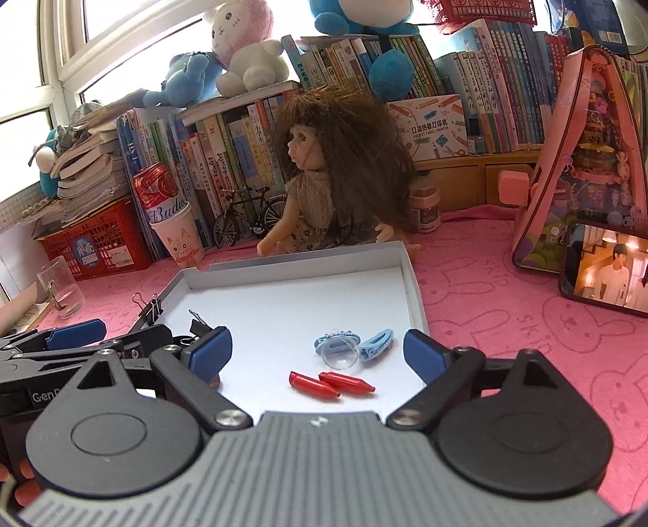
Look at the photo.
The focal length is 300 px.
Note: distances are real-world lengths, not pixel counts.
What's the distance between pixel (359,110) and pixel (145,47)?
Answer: 65.2 centimeters
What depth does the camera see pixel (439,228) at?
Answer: 41.8 centimeters
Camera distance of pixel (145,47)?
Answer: 53.0 centimeters
